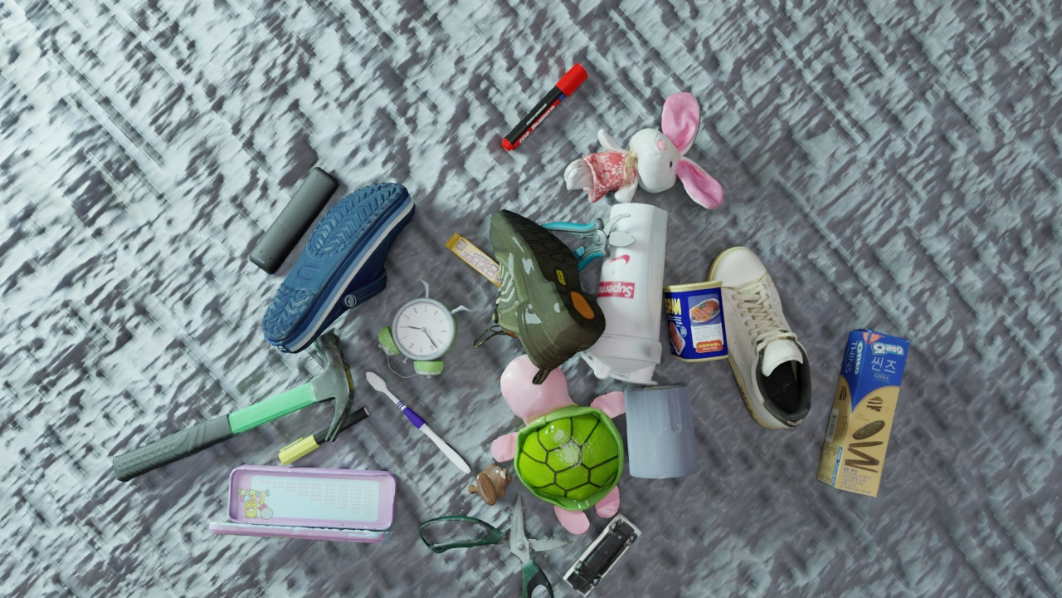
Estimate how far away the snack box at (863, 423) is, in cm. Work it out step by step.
Endpoints: (879, 332), (846, 490)
Physical span ≈ 20.7 cm
Apparent span = √((879 - 846)² + (490 - 332)²) = 161 px
Focal length ≈ 760 px
Depth = focal length × physical span / apparent span = 760 × 20.7 / 161 = 97.7 cm
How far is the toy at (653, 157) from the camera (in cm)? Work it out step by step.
Endpoints: (566, 184), (721, 184)
Physical span ≈ 19.7 cm
Apparent span = 721 - 566 = 155 px
Depth = focal length × physical span / apparent span = 760 × 19.7 / 155 = 96.6 cm
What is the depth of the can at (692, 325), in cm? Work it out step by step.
Endpoints: (691, 283), (699, 361)
Physical span ≈ 9.8 cm
Apparent span = √((699 - 691)² + (361 - 283)²) = 78 px
Depth = focal length × physical span / apparent span = 760 × 9.8 / 78 = 95.5 cm
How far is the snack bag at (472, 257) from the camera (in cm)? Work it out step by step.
Endpoints: (448, 239), (500, 279)
Physical span ≈ 8.6 cm
Apparent span = √((500 - 448)² + (279 - 239)²) = 66 px
Depth = focal length × physical span / apparent span = 760 × 8.6 / 66 = 99.0 cm
